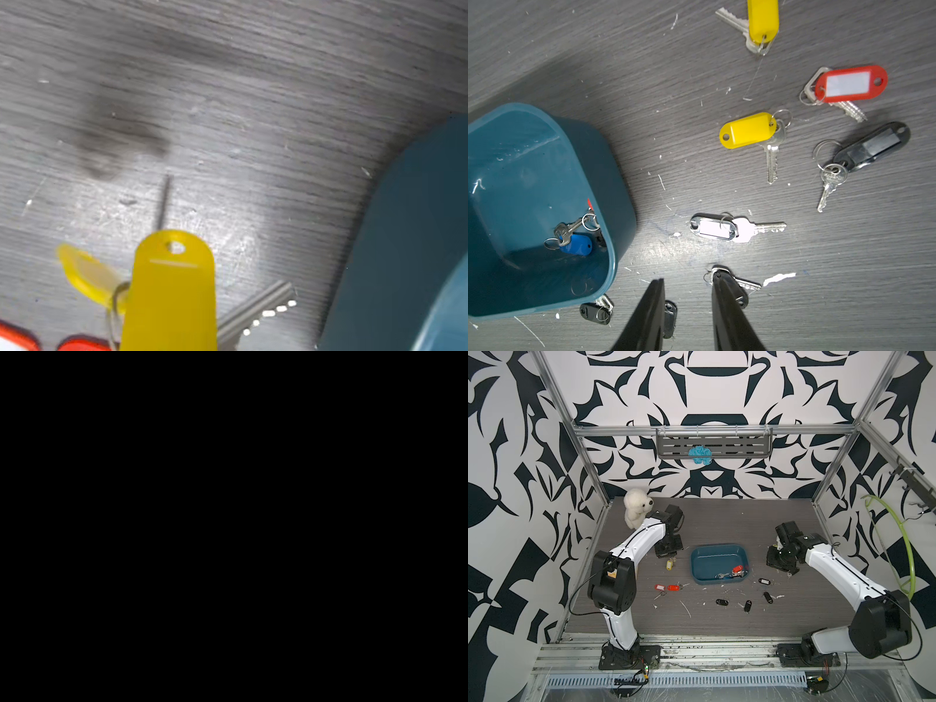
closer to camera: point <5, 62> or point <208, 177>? point <5, 62>
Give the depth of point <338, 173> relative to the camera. 196 mm
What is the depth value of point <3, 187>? 171 mm
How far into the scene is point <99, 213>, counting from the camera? 183 mm
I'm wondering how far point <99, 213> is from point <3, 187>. 38 mm
